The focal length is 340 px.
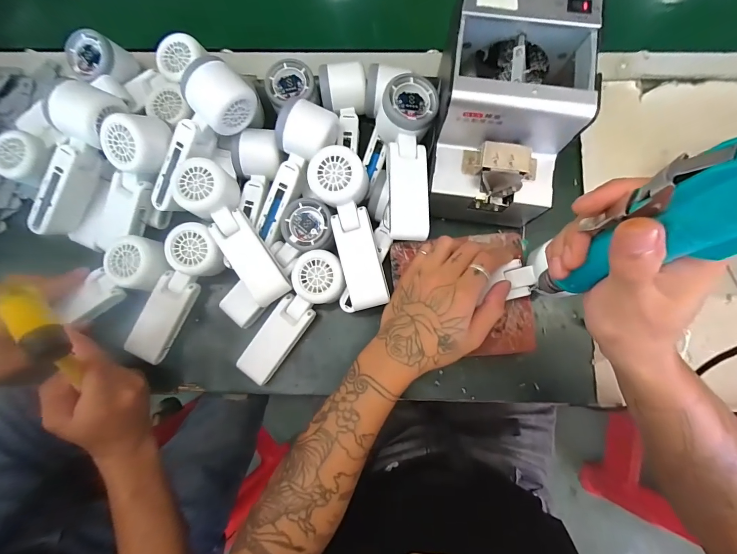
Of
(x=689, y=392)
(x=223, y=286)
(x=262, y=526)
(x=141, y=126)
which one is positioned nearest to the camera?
(x=689, y=392)

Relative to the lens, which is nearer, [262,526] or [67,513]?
[262,526]

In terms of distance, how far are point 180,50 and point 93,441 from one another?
0.44 metres

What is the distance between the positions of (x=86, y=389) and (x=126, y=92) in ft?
1.16

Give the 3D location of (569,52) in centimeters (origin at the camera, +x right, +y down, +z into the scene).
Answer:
(19.2, -21.4, 32.4)

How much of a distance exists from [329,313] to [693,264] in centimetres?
32.6

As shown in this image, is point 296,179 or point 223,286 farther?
point 223,286

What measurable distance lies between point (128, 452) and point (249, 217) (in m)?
0.29

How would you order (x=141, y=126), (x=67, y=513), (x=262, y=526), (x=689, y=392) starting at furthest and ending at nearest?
(x=67, y=513)
(x=141, y=126)
(x=262, y=526)
(x=689, y=392)

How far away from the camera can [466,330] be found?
310 mm

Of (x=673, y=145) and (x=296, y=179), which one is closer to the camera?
(x=296, y=179)

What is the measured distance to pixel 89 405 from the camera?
0.32 m

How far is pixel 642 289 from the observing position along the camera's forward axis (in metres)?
0.19

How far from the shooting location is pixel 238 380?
0.39 m

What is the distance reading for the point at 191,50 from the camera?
0.40 m

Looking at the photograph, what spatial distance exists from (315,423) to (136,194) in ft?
1.06

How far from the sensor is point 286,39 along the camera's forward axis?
2.993ft

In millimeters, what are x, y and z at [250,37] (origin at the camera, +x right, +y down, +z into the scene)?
(-299, -608, 862)

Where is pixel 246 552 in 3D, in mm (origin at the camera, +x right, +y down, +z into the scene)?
(-109, 244, 302)

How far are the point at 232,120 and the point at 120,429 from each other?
343mm

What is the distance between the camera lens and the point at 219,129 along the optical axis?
1.180 feet

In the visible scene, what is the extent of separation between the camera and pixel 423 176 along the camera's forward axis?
351mm

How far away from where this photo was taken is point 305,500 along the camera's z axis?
311 mm
